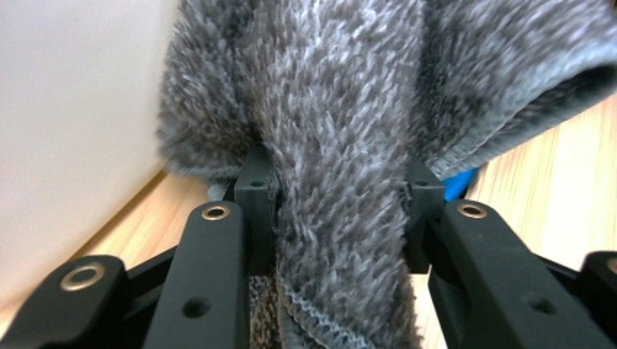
<question>Between the surface at (531, 166) and the surface at (501, 253), which is at greater depth?</question>
<answer>the surface at (531, 166)</answer>
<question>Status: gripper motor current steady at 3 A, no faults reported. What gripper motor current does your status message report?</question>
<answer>The status message reports a gripper motor current of 3 A.</answer>
<question>hey which is further back, the surface at (540, 250) or the grey fuzzy cloth at (342, 131)</question>
<answer>the surface at (540, 250)</answer>
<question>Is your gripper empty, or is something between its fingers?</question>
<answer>Something is between its fingers</answer>
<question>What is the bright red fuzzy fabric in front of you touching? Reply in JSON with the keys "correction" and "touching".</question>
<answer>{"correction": "the fuzzy fabric is grey, not bright red", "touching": "the black gripper fingers"}</answer>
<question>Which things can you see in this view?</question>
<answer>I can see a fuzzy cloth, my black gripper fingers, a wood-look surface, a plain white surface and a bit of something blue.</answer>
